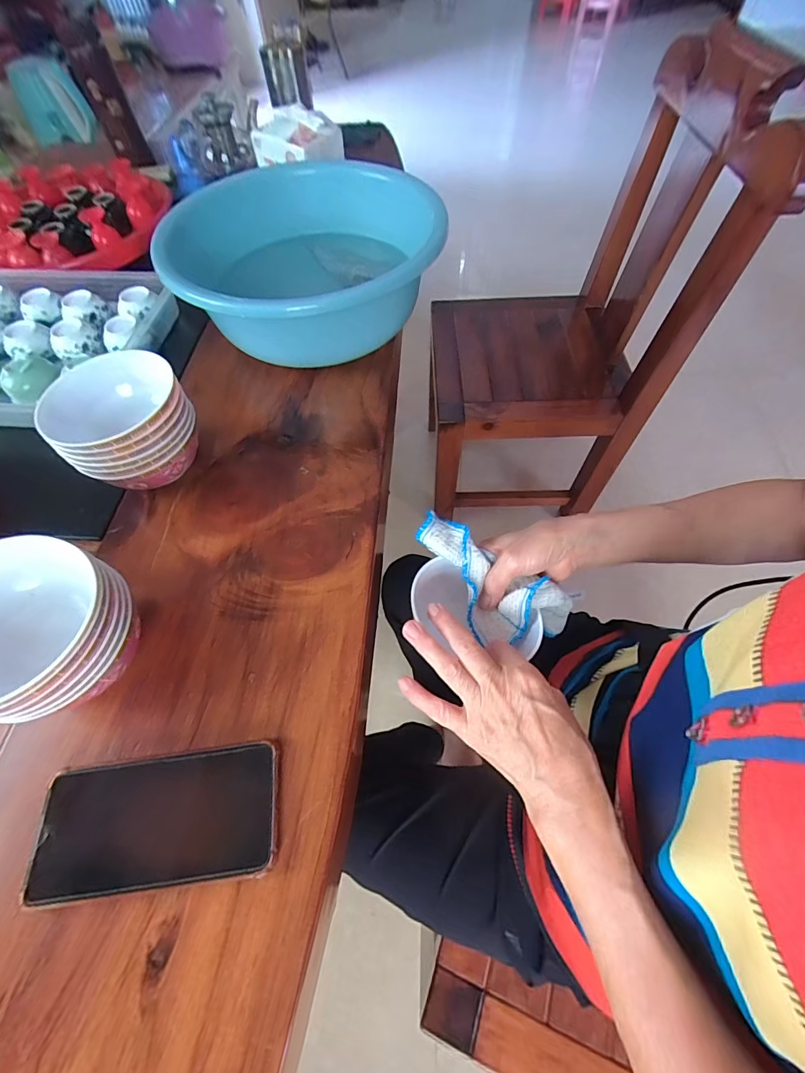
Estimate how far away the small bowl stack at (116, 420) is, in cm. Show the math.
Edges: (33, 419), (196, 419)
True size ≈ 15.2 cm
Size in the image = 196 - 33 = 163 px
Focal length ≈ 410 px
Distance = focal length × true size / size in the image = 410 × 15.2 / 163 = 38.2 cm
